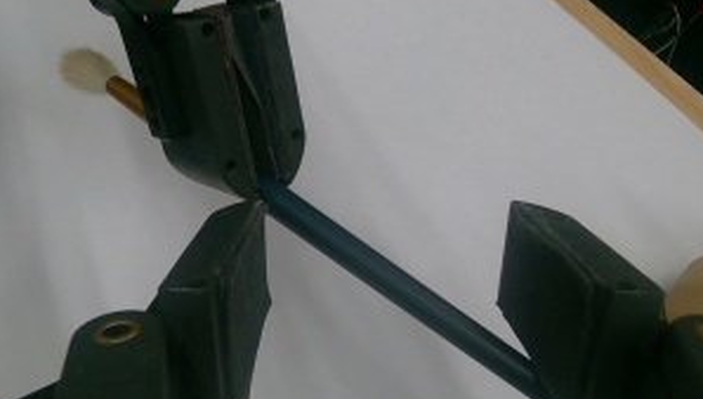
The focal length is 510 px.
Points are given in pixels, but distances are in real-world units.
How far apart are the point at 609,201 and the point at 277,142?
249 mm

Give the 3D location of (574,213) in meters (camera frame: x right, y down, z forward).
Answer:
(0.120, 0.008, 0.277)

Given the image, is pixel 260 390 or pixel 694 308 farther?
pixel 694 308

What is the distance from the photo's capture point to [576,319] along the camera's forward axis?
7.6 cm

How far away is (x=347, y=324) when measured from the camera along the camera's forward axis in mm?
197

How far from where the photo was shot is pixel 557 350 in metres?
0.08

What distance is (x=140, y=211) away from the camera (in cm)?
20.4

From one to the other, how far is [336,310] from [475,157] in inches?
5.16

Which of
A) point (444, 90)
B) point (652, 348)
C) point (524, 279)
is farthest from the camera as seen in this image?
point (444, 90)

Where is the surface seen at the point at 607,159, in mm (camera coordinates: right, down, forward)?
(158, -24, 319)

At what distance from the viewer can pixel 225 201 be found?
21.9 cm

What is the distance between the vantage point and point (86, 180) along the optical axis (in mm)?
206

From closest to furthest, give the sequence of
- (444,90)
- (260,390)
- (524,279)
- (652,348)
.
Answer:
(652,348)
(524,279)
(260,390)
(444,90)

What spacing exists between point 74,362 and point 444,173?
22.9cm

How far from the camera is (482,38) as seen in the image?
14.72 inches

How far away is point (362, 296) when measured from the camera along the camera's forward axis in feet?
0.68

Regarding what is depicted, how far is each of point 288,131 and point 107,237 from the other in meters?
0.12

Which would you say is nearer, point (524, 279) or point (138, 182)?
point (524, 279)

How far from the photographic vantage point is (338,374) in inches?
7.21

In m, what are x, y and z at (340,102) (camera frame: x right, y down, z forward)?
(-0.006, -0.053, 0.284)

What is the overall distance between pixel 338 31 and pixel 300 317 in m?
0.20

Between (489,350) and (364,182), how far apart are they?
0.16 meters

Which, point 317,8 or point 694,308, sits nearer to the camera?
point 694,308
